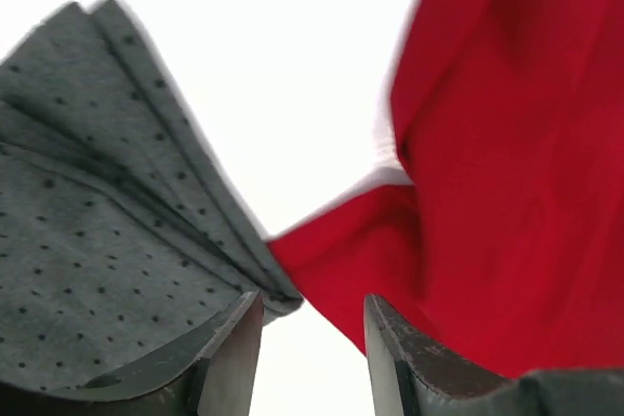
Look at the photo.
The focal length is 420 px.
Input: Which half of the picture would contain the red skirt @ (520, 205), left or right, after a flip that keeps the top and bottom edges where they are?
Output: left
Input: Which sideways error, left or right from the camera's view, does the gripper have when the red skirt @ (520, 205) is the reference?
Output: left
